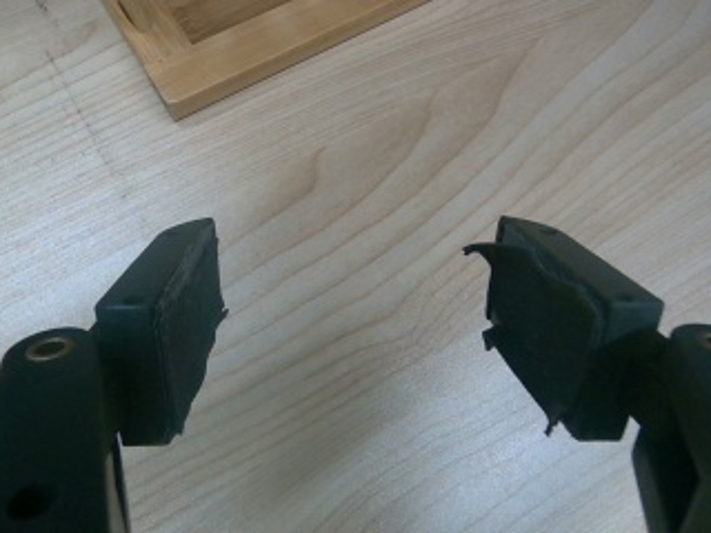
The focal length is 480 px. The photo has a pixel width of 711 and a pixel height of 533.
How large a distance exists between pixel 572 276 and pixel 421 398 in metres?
0.087

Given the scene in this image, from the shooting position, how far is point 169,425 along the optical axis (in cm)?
7.9

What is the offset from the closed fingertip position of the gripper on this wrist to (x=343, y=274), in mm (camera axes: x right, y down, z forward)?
(-2, 7, 61)

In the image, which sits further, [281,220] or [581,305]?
[281,220]

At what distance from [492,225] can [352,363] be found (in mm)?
73

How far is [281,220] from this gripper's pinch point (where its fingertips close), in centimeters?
7.0

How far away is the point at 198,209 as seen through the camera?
169 millimetres

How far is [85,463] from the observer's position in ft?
0.170

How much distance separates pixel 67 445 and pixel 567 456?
0.153 metres

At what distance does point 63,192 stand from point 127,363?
122 mm

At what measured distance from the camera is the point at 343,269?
0.556 ft

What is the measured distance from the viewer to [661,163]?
0.650 ft

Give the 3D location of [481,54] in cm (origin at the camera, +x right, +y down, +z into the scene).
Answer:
(5.2, -8.9, 20.4)

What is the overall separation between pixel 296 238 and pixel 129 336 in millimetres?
101

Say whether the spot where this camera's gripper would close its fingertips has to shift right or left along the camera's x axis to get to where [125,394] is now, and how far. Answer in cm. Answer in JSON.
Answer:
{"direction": "left", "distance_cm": 3.5}

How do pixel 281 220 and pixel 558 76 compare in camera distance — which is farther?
pixel 558 76

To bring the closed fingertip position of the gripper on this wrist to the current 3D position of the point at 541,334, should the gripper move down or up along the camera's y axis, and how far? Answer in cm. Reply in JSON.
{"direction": "down", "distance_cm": 1.7}

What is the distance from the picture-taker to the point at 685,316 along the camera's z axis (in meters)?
0.180

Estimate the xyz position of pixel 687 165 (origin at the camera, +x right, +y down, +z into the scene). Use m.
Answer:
(0.132, -0.040, 0.199)

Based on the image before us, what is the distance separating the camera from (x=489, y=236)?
0.180m

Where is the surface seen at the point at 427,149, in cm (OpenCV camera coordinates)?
(2.7, -4.5, 18.8)

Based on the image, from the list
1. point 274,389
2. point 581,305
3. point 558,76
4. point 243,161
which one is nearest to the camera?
point 581,305

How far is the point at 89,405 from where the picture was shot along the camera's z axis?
0.060m

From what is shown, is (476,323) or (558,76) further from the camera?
(558,76)

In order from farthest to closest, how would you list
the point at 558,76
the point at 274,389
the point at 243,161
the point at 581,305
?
1. the point at 558,76
2. the point at 243,161
3. the point at 274,389
4. the point at 581,305

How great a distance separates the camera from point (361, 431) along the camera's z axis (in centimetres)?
15.4

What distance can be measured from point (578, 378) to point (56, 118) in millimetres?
190
